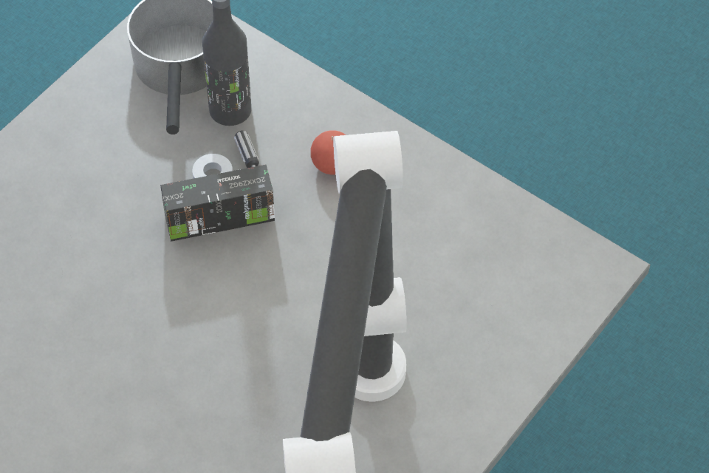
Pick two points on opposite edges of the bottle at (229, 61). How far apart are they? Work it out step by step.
Physical span ≈ 7.4 cm
Edge pixels: (204, 64), (248, 60)
Span in the image = √((248 − 204)² + (64 − 60)²) = 44 px
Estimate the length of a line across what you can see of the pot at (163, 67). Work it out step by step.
Physical span ≈ 13.0 cm
Edge pixels: (134, 67), (204, 67)
Span in the image = 204 − 134 = 70 px
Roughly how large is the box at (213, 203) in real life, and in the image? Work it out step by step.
Physical span ≈ 18.3 cm
Edge pixels: (165, 213), (273, 191)
Span in the image = √((273 − 165)² + (213 − 191)²) = 110 px
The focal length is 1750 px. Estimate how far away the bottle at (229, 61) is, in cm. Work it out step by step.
Distance from the camera = focal length × physical span ÷ span in the image = 1750 × 7.4 ÷ 44 = 294.3 cm
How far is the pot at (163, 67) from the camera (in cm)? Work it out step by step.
Distance from the camera = focal length × physical span ÷ span in the image = 1750 × 13.0 ÷ 70 = 325.0 cm
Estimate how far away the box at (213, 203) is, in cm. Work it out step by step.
Distance from the camera = focal length × physical span ÷ span in the image = 1750 × 18.3 ÷ 110 = 291.1 cm
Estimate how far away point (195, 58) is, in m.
3.07
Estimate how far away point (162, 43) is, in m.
3.20
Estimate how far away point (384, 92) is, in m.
3.96
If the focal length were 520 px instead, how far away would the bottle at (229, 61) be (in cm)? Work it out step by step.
Distance from the camera = focal length × physical span ÷ span in the image = 520 × 7.4 ÷ 44 = 87.5 cm
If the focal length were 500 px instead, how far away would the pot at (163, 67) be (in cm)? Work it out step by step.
Distance from the camera = focal length × physical span ÷ span in the image = 500 × 13.0 ÷ 70 = 92.9 cm
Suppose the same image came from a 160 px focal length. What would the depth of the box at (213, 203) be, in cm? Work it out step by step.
Distance from the camera = focal length × physical span ÷ span in the image = 160 × 18.3 ÷ 110 = 26.6 cm
